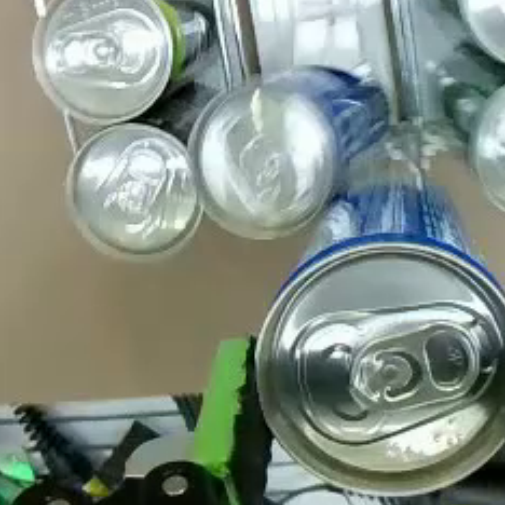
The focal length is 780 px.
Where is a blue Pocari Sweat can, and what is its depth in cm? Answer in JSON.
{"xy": [391, 339], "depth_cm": 13.2}
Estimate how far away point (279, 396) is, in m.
0.132
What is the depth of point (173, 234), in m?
0.283
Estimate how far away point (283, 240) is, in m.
0.414
